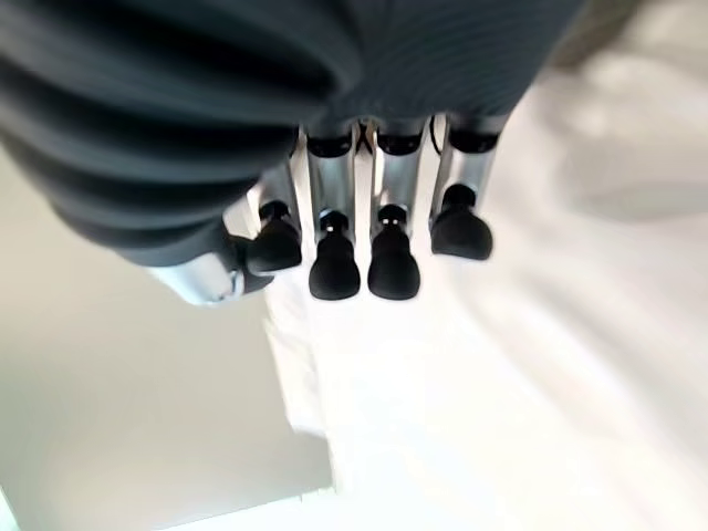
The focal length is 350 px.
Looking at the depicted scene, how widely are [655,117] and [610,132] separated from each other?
0.02 m

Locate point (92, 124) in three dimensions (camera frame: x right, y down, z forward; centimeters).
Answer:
(-3.5, -2.2, 4.9)

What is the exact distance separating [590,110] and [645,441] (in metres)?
0.14

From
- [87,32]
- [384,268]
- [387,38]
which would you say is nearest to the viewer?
[87,32]

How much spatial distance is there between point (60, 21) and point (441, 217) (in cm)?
10.1

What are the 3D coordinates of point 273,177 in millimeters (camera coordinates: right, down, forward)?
(-22, -36, 120)

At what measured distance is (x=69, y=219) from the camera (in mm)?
67

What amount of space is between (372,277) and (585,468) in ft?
0.36

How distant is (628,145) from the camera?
147 mm

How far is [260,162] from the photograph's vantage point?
0.07 metres

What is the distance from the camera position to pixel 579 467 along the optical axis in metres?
0.13

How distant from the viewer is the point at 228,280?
13.0cm

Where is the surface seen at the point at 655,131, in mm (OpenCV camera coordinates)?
(127, -61, 138)

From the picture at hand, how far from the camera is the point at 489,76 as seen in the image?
0.242ft

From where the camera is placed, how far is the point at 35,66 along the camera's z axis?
0.146 feet

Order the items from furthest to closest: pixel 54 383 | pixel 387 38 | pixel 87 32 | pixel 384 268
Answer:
pixel 54 383 → pixel 384 268 → pixel 387 38 → pixel 87 32

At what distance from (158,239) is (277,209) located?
0.179 ft

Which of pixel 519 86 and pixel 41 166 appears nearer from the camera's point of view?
pixel 41 166

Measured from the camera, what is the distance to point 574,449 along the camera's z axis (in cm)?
13.4

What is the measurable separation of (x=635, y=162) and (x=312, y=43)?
15.7 centimetres

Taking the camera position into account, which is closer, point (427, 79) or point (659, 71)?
point (427, 79)

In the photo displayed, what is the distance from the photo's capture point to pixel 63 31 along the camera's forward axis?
0.133 feet

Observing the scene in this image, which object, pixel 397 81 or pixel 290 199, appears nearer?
pixel 397 81
